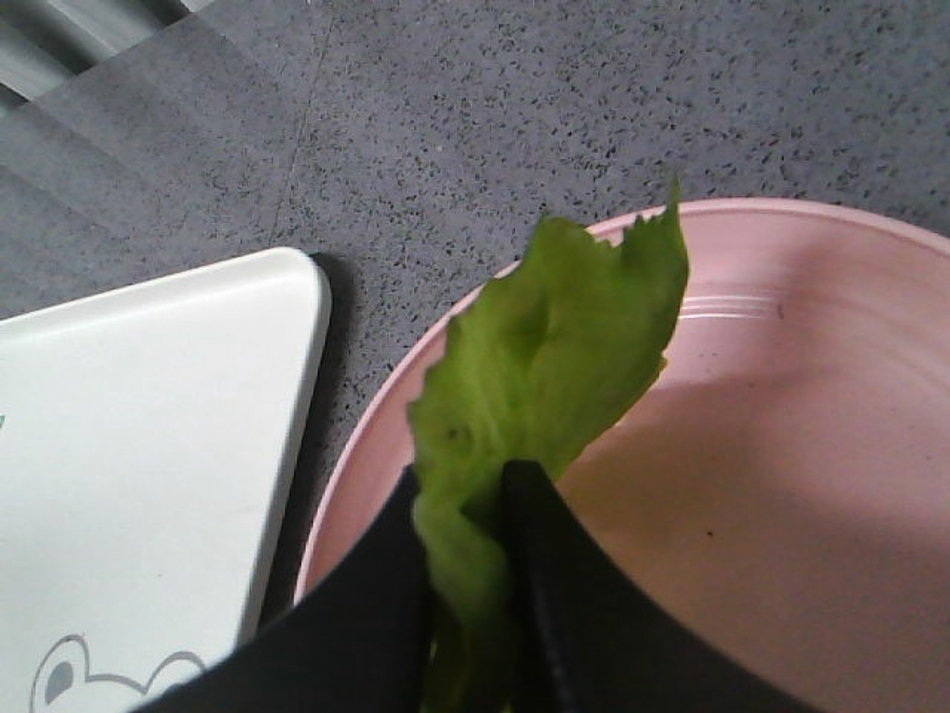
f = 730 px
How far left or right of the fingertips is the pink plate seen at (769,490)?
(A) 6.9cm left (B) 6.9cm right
B

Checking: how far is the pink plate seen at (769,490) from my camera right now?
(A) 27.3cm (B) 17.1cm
B

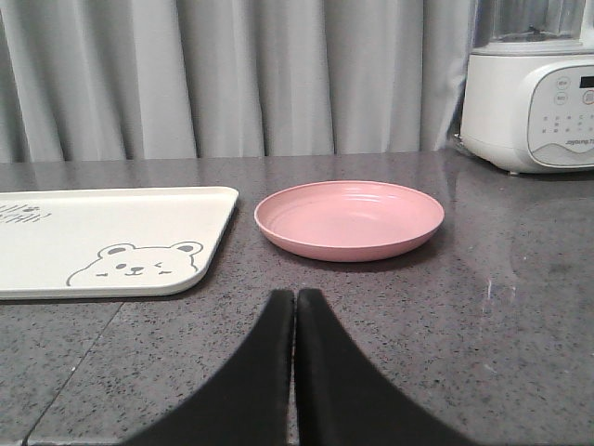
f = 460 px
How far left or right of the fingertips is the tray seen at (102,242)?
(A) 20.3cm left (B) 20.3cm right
A

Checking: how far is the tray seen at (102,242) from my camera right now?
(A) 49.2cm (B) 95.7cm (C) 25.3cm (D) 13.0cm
A

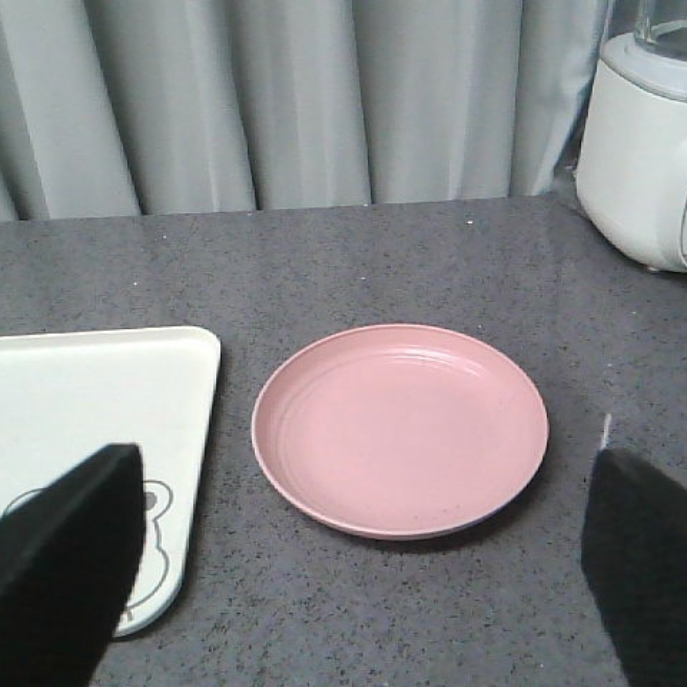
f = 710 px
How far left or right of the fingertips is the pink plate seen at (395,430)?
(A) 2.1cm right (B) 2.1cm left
A

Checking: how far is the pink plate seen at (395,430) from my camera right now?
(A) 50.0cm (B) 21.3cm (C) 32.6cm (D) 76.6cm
A

